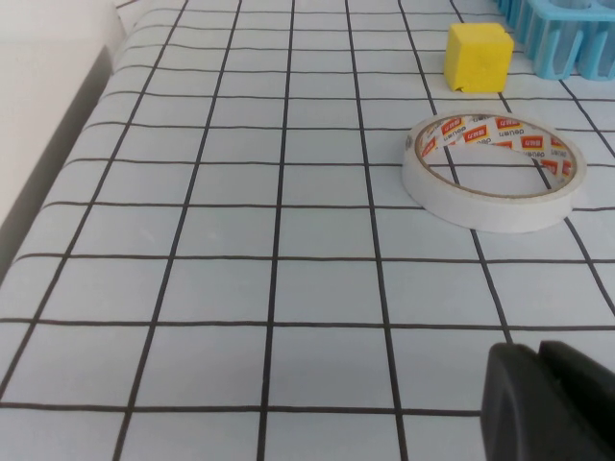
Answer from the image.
how far is it the surface at (585,331) to the surface at (190,244)
Round it.
18 cm
Determine the distance from the surface at (46,138) to the surface at (522,164). Round it.
38 cm
Can you tell how far the surface at (585,331) is from the camera? Round it.
25 cm
The surface at (477,215) — depth? Round it.
30 cm
What's the straight distance from the surface at (477,215) over to the surface at (339,157)? Round it.
10 cm
How much more distant from the viewpoint is the surface at (579,17) than the surface at (190,244)? Round it.
11 cm
whats closer to the camera the surface at (46,138) or the surface at (522,164)
The surface at (522,164)
Where along the depth axis is the surface at (339,157), counting from the camera? Round it.
35 cm
